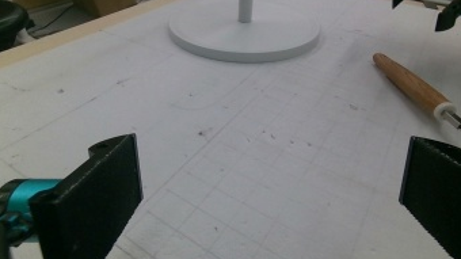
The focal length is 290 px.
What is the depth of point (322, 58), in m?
0.35
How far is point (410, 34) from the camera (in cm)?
42.5
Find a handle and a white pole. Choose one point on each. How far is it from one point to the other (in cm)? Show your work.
Handle: at (415, 88), depth ≈ 27.9 cm
White pole: at (244, 8), depth ≈ 39.3 cm
Offset across the image ≈ 20.4 cm
Depth offset = 39.3 - 27.9 = 11.4 cm
Distance = √(offset across the image² + depth offset²) = √(20.4² + 11.4²) = 23.4 cm
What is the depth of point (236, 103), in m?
0.28
